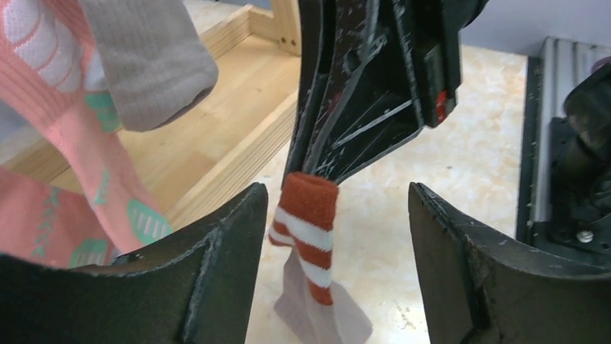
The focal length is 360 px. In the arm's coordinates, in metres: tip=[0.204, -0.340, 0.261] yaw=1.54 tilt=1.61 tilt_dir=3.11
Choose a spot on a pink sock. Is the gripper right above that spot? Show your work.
Pink sock: at (39, 58)
Going straight down, the gripper lands at: (337, 196)
Gap right in the picture ≈ -0.148 m
Gap up in the picture ≈ 0.065 m
Picture right, in the arm's axes = (cos(yaw), sin(yaw)) = (cos(1.54), sin(1.54)) = (0.031, 1.000)
Picture up, in the arm's axes = (-sin(yaw), cos(yaw)) = (-1.000, 0.031)
Move = gap right * picture right + gap up * picture up = -0.148 * (0.031, 1.000) + 0.065 * (-1.000, 0.031) = (-0.070, -0.146) m
New position = tip + move = (0.204, -0.340) + (-0.070, -0.146) = (0.134, -0.486) m
Distance to move = sqrt((-0.070)^2 + (-0.146)^2) = 0.162 m
Lined up (within 0.02 m)? 0.162 >= 0.02, so no
